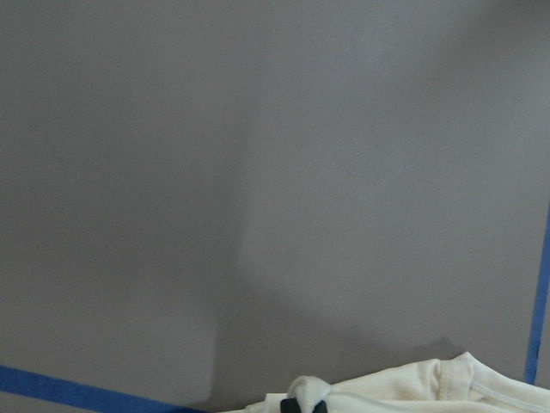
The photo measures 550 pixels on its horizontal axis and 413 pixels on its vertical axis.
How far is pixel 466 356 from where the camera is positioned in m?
0.23

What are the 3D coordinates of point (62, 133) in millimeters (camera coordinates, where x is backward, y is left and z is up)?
(-188, 100, 35)

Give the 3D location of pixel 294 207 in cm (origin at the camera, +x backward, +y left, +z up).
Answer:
(-21.8, -1.0, 0.1)

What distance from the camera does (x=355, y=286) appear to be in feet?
0.73

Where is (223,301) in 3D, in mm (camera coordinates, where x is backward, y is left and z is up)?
(-201, 26, -47)

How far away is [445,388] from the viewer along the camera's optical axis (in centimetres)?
22.5

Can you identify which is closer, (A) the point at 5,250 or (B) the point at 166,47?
(A) the point at 5,250

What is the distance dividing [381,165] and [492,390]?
0.15 m

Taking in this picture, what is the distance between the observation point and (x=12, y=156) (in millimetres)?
180

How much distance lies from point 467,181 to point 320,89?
11.2cm

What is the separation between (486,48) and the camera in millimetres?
272

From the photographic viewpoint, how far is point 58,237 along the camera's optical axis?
0.18 meters

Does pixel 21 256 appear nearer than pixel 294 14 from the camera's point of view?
Yes

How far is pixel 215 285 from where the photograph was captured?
0.20 meters

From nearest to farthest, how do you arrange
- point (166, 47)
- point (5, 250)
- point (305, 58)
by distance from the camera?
point (5, 250) → point (166, 47) → point (305, 58)

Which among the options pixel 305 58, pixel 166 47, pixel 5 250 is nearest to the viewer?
pixel 5 250

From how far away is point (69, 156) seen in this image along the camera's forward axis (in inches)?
7.38

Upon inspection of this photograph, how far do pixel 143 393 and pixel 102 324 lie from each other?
0.04m

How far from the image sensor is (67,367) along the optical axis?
17.7 centimetres

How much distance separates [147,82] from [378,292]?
0.551 feet

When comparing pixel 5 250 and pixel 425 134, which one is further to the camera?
pixel 425 134

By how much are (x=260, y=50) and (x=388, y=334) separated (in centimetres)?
17.5

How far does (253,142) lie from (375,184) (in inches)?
3.00
